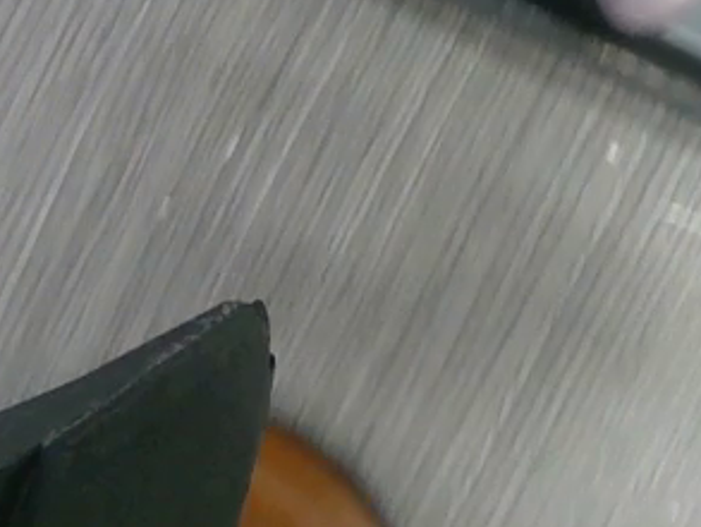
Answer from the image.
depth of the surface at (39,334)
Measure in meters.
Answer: 0.270 m
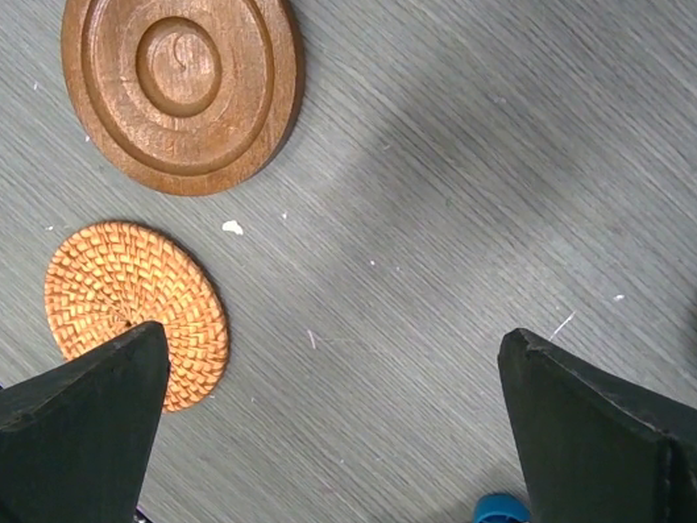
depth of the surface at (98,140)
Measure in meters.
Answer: 0.258 m
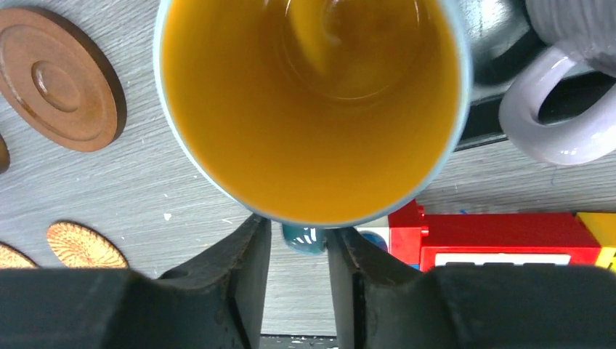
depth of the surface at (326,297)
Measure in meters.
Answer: 0.315 m
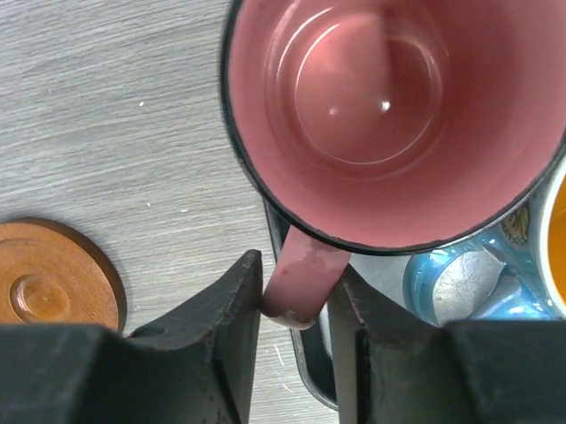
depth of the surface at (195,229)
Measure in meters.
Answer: 0.234 m
